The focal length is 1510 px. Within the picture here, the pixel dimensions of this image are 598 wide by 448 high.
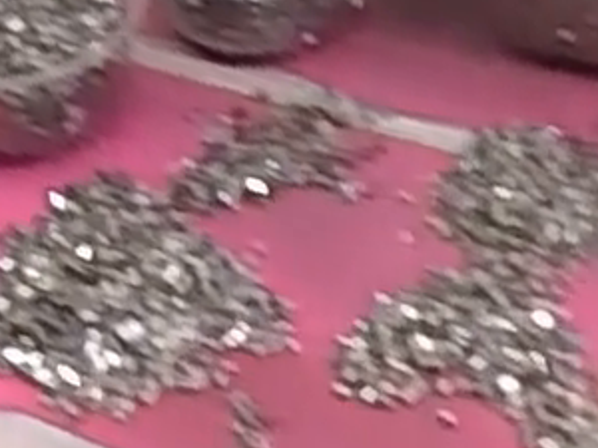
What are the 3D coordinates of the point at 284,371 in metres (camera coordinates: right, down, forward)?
(-0.006, 0.057, 0.589)

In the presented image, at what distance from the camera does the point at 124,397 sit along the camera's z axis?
58.6 centimetres

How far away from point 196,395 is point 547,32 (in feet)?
0.80

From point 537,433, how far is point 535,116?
181 mm

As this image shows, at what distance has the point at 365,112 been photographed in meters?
0.69

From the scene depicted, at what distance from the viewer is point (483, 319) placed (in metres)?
0.59

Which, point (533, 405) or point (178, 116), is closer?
point (533, 405)

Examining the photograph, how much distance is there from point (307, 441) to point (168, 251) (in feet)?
0.37

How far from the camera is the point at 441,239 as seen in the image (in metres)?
0.63

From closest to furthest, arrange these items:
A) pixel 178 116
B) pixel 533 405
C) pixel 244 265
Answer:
pixel 533 405 → pixel 244 265 → pixel 178 116

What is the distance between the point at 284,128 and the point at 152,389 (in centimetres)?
15.4

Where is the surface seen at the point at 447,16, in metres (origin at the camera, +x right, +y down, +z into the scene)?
(0.072, -0.101, 0.731)

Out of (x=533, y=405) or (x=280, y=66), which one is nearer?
(x=533, y=405)

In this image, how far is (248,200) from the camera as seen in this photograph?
655 millimetres

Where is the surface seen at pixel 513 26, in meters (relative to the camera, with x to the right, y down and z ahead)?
(0.100, -0.093, 0.705)

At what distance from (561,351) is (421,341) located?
54 millimetres

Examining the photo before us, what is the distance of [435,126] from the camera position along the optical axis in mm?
683

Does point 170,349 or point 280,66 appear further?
point 280,66

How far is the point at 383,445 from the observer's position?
0.56 m

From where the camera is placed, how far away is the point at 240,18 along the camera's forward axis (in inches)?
27.91

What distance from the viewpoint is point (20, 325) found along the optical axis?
0.61 metres

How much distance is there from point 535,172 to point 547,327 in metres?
0.09

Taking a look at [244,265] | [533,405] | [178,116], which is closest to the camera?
[533,405]
